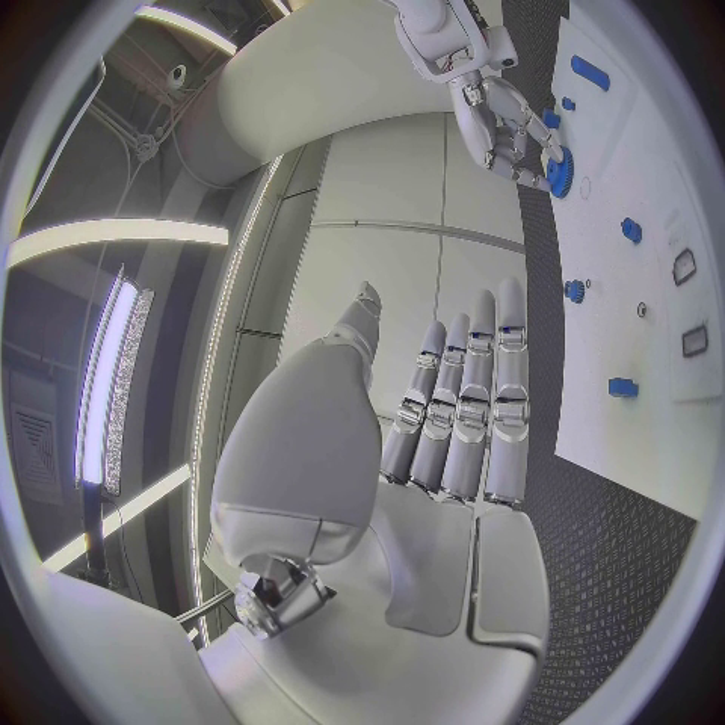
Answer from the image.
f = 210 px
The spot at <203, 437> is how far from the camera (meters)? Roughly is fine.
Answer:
1.42
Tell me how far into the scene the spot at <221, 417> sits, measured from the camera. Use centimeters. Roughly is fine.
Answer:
162
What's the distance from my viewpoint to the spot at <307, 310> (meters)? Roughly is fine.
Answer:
1.19
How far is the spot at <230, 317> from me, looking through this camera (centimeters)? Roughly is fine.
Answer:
161
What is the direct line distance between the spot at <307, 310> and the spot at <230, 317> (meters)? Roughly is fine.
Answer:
0.98
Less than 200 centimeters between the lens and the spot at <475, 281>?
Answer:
Yes
